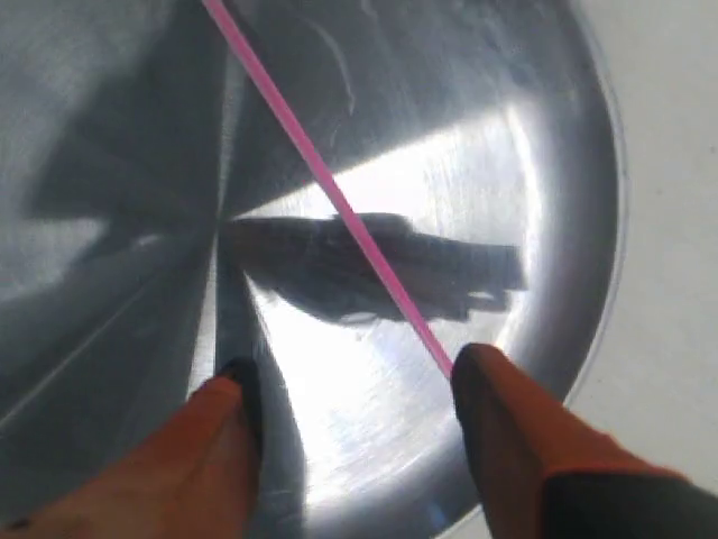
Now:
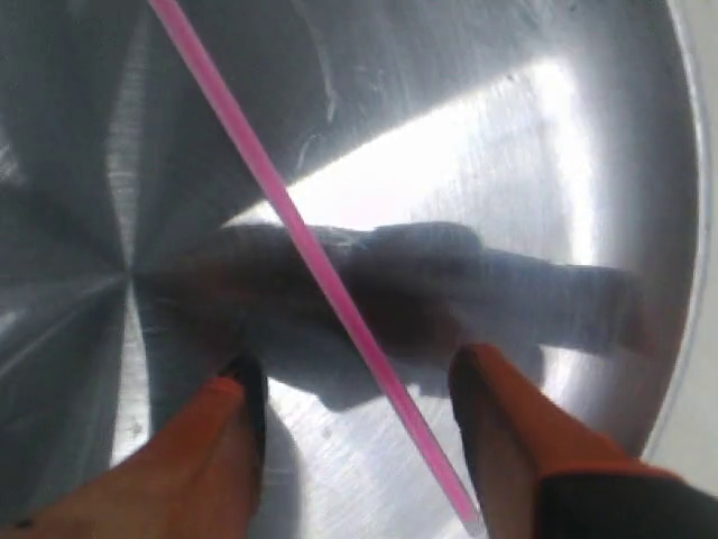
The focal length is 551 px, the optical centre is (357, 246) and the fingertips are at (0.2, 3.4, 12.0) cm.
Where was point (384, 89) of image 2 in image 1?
[388, 93]
